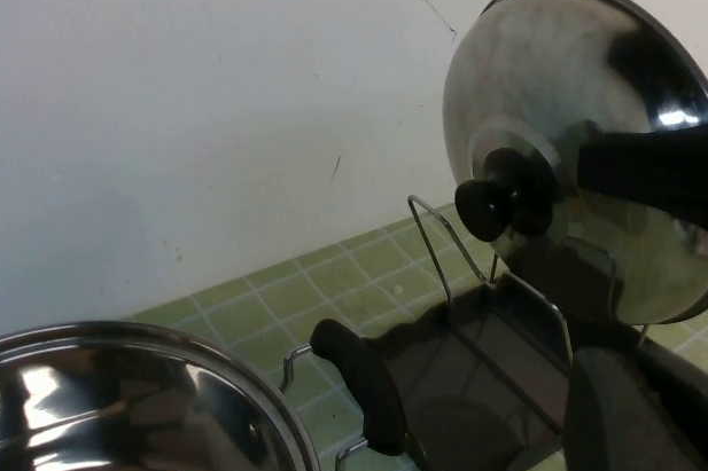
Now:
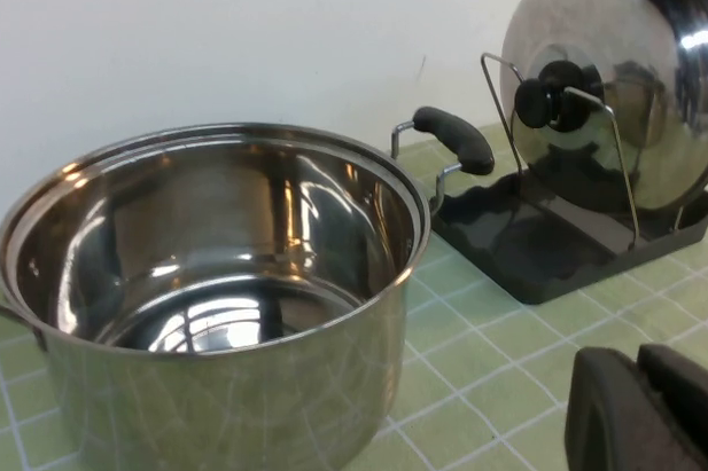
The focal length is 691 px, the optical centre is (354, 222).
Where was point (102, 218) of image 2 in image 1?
out of view
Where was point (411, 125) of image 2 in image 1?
[308, 349]
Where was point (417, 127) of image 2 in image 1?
[316, 353]
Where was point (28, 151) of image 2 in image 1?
out of view
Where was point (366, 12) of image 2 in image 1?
[269, 128]
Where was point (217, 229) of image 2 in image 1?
[73, 445]
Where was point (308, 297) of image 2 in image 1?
out of view
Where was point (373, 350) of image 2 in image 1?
out of view
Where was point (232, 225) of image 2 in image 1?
[92, 438]
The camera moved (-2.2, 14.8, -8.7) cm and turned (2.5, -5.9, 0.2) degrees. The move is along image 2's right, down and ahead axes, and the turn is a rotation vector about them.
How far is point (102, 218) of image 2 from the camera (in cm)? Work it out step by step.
Match in image 1: out of view, so can't triangulate
Depth by eye ≈ 45.8 cm
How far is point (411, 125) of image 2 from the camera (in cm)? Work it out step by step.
Match in image 1: (308, 349)
Lens distortion: small
Corrected for the turn = (308, 349) rotated by (-2.5, 5.9, -0.2) degrees = (380, 380)
Shift in y = 380 - 125 = 255 px
Pixels from centre = 380 - 222 = 158 px
Depth = (focal length × move down - pixels from centre × move ahead) / shift = (691 × 14.8 - 158 × (-8.7)) / 255 = (10226.8 - (-1374.6)) / 255 = 11601.4 / 255 = 45.5 cm
